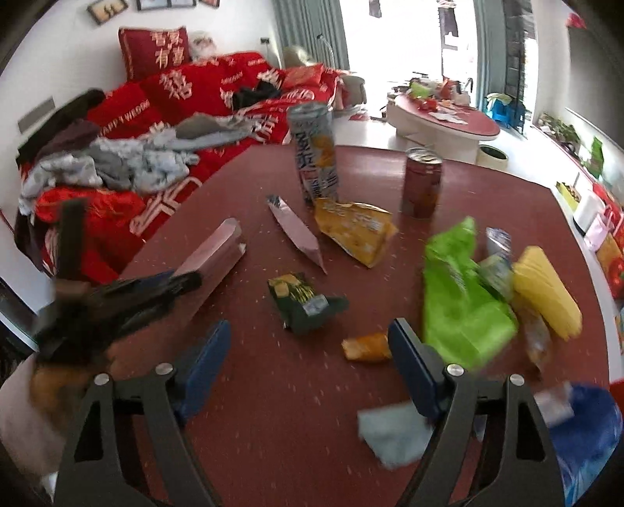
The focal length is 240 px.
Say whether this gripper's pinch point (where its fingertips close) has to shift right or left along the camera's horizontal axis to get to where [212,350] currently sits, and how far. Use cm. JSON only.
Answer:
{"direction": "left", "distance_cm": 3.7}

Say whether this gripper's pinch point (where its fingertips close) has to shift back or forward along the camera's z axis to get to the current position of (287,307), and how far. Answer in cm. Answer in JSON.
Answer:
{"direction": "forward", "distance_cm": 6.7}

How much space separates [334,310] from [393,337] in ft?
0.294

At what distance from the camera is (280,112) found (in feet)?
3.741

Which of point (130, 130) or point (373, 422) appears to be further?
point (130, 130)

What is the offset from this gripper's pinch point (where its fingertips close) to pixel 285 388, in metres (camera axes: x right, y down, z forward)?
(-0.020, 0.071, 0.047)

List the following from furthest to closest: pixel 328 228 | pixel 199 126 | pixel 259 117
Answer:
pixel 259 117 > pixel 199 126 > pixel 328 228

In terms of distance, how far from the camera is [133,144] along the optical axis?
778 millimetres

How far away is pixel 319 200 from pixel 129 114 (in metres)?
1.210

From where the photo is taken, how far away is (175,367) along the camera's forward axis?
6.5 cm

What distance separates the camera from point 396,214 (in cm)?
30.0

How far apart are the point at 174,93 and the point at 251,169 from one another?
1.131 meters

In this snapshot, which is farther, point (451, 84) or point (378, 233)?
point (451, 84)

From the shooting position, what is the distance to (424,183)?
0.838 feet

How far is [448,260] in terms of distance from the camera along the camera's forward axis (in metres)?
0.177

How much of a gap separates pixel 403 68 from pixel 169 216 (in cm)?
415.9

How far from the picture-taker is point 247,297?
0.796ft

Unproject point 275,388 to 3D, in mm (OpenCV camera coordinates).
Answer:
(-27, 108, 177)

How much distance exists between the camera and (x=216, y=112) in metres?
1.257

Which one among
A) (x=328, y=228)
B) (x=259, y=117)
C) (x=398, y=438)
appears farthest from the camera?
(x=259, y=117)

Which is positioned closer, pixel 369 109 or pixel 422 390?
pixel 422 390

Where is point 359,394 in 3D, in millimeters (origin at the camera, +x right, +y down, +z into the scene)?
(40, 108, 165)

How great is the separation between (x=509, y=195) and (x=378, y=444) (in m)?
0.427

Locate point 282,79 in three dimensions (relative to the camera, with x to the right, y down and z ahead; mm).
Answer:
(-247, -1699, 1828)

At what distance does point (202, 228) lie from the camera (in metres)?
0.336

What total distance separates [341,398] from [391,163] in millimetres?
385

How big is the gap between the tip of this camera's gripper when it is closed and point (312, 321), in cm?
5.5
